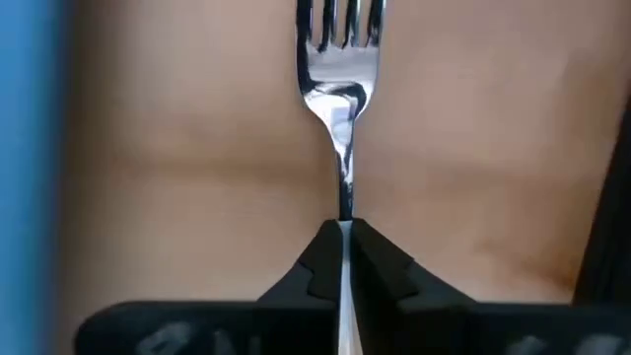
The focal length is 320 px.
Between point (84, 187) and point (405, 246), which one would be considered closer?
point (84, 187)

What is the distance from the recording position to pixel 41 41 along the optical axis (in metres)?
0.087

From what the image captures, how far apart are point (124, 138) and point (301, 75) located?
58mm

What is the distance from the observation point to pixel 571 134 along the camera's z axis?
0.129 meters

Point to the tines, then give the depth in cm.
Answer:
(329,18), 10.2 cm

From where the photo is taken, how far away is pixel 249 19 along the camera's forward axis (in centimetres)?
10.0

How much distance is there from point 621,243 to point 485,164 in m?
0.071

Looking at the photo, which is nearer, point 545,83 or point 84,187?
point 84,187

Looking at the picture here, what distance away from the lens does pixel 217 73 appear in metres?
0.101

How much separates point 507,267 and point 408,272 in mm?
90

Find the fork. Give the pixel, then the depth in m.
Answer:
[341,59], 0.104 m

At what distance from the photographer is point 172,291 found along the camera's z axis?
4.26 inches

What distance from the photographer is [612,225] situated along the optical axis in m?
0.134

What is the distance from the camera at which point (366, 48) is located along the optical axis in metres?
0.106

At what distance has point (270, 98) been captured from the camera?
0.344 feet

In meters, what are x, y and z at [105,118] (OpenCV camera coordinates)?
(-0.063, -0.018, 0.096)

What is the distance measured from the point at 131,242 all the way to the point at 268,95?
65mm

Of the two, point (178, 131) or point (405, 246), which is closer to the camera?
point (178, 131)

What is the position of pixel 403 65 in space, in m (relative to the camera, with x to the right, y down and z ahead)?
(0.031, -0.039, 0.111)
